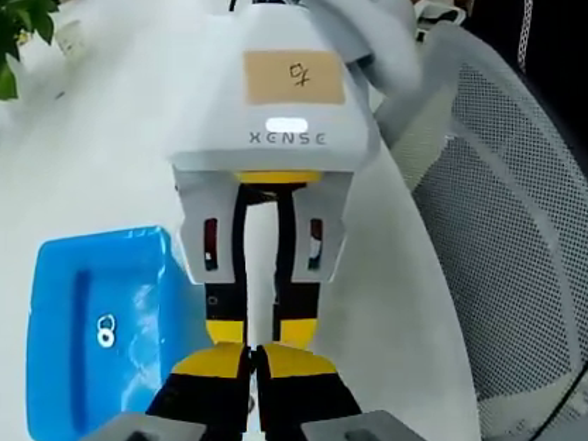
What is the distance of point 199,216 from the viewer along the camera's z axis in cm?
13.9

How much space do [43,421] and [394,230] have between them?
33.9 centimetres

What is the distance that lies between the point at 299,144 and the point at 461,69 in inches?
11.76

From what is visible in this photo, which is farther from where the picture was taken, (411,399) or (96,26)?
(96,26)

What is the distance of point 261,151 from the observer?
7.1 centimetres

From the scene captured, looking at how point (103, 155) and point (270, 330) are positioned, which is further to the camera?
point (103, 155)

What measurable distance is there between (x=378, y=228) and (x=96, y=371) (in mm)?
278

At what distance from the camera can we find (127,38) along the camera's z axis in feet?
1.587

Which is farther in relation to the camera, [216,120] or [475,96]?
[475,96]

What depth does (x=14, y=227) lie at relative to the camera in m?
0.239

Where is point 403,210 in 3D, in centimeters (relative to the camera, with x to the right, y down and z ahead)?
(11.0, -0.9, 28.3)

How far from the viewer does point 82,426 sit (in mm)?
150

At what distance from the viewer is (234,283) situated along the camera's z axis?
5.83 inches

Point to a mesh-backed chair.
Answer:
(528, 293)

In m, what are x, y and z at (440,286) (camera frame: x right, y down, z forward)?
(0.135, 0.060, 0.244)

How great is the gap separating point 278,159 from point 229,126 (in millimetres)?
15

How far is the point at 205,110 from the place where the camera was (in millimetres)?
68

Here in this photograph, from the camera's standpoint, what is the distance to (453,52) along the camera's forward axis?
25.1cm
